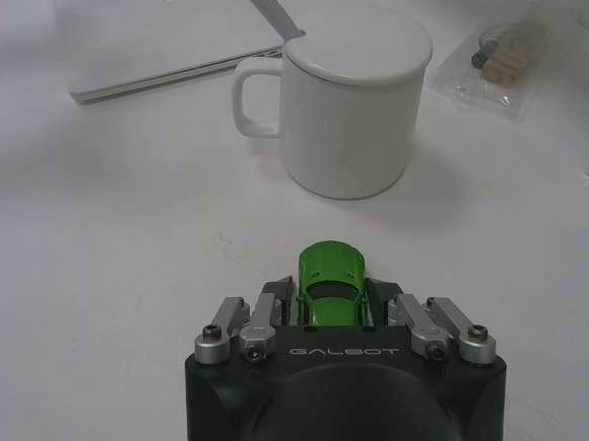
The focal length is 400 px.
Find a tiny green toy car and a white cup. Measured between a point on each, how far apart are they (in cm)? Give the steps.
Tiny green toy car: pixel (331, 287), depth: about 20.3 cm
White cup: pixel (343, 102), depth: about 21.2 cm
Difference across the image: about 9.7 cm
Depth difference = 21.2 - 20.3 = 0.9 cm
Distance = sqrt(difference across the image^2 + depth difference^2) = sqrt(9.7^2 + 0.9^2) = 9.7 cm
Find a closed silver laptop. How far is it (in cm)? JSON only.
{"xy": [158, 25], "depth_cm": 39.2}
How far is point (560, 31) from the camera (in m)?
0.410
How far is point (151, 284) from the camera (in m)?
0.228
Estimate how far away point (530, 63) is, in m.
0.364
